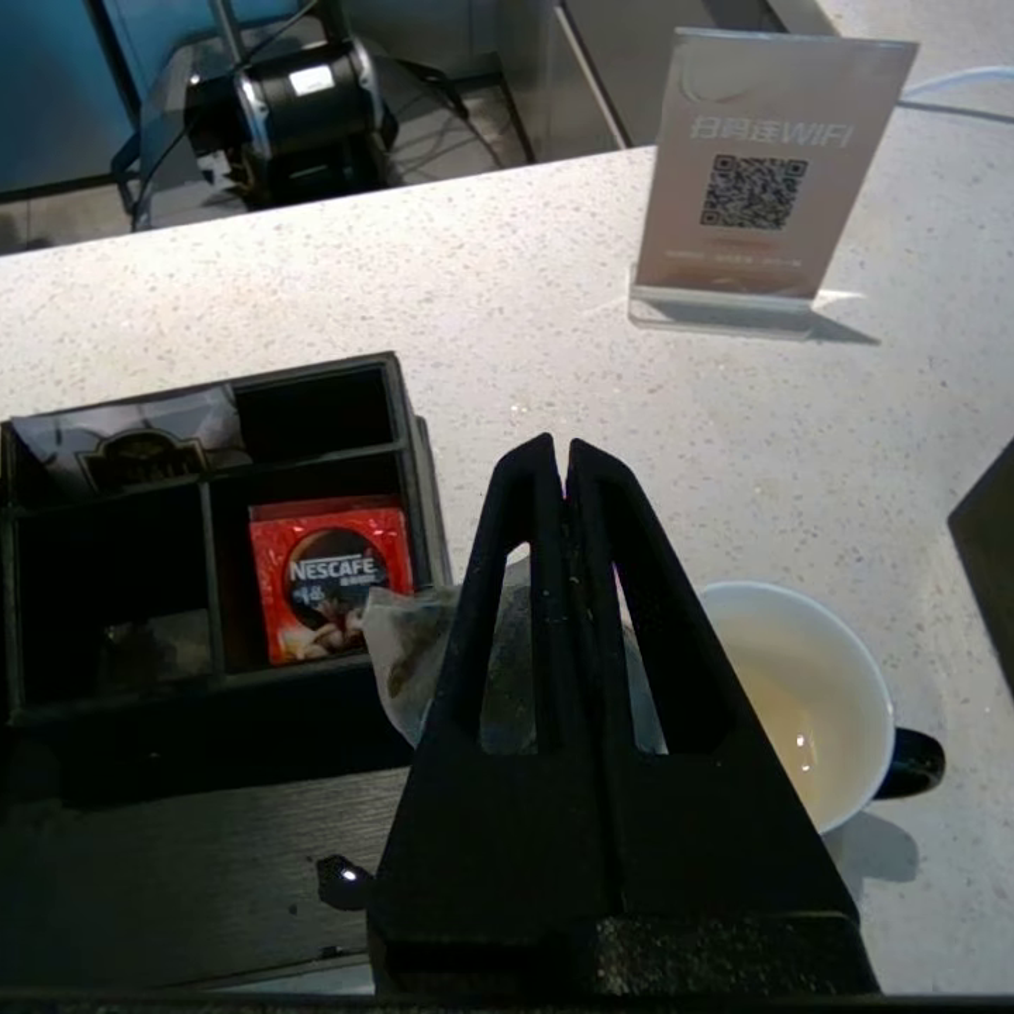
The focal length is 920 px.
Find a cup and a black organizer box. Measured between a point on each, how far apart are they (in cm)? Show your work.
Cup: pixel (854, 758), depth: about 30.7 cm
Black organizer box: pixel (121, 558), depth: about 38.8 cm
Offset across the image: about 28.6 cm
Depth offset = 38.8 - 30.7 = 8.1 cm
Total distance = sqrt(offset across the image^2 + depth offset^2) = sqrt(28.6^2 + 8.1^2) = 29.7 cm
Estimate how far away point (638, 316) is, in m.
0.505
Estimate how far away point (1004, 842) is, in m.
0.379
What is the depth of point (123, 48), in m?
1.495
